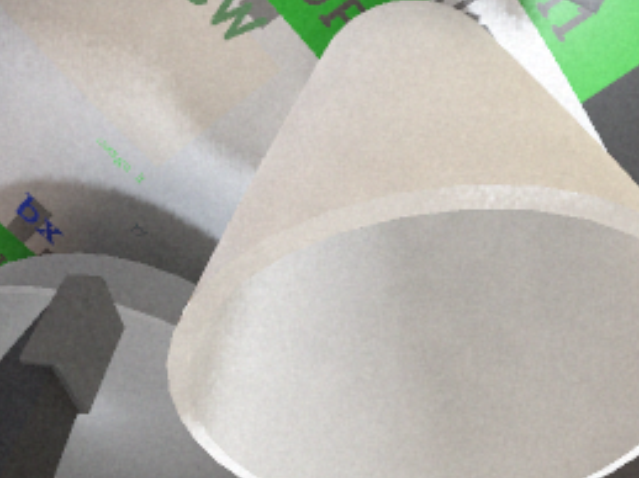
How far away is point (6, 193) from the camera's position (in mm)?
205

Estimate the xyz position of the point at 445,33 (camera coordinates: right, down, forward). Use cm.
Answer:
(2.6, -4.3, 11.0)

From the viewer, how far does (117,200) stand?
202mm

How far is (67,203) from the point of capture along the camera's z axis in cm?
20.5

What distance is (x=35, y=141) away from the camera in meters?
0.19

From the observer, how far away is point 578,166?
6.0cm

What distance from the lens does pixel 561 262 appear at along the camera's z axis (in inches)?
4.76

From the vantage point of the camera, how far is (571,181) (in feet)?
0.18

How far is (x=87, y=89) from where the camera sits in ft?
0.57

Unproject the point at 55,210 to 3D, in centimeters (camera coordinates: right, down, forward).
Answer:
(-10.4, -0.9, 20.8)
